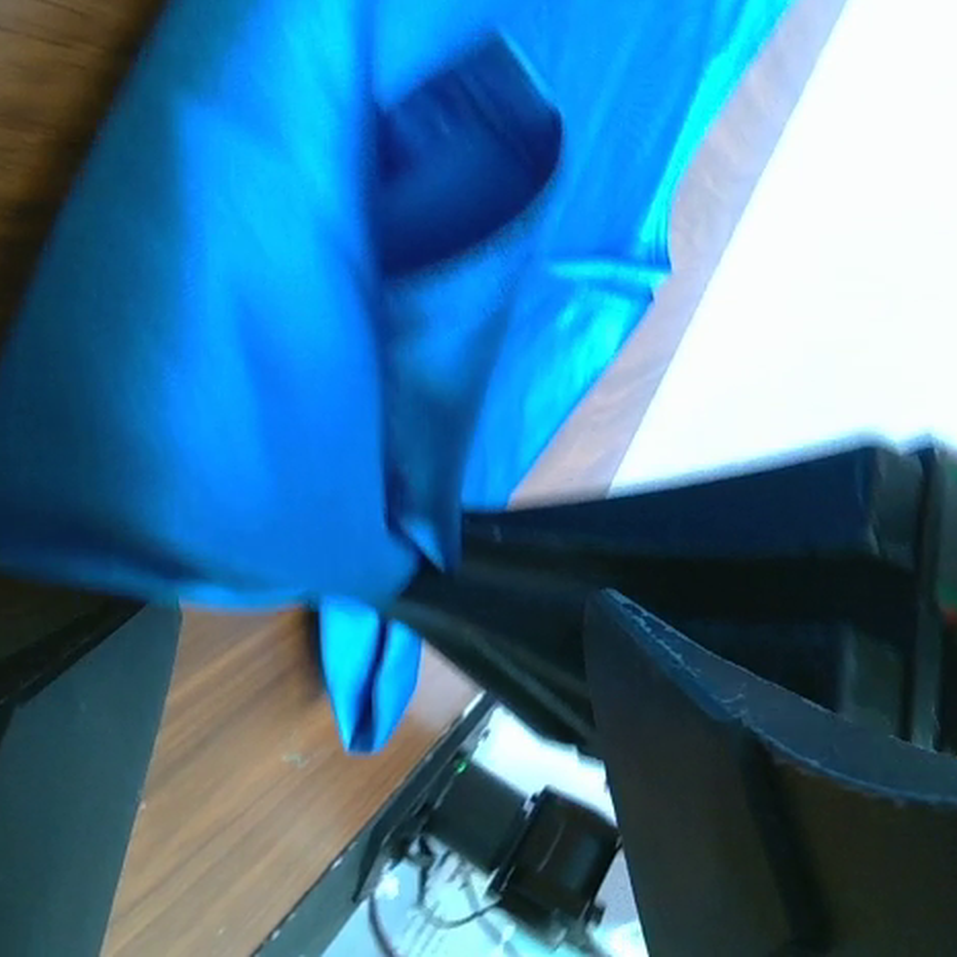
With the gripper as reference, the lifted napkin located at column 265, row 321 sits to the left.
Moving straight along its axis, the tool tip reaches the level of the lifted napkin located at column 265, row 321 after 0.7 cm.
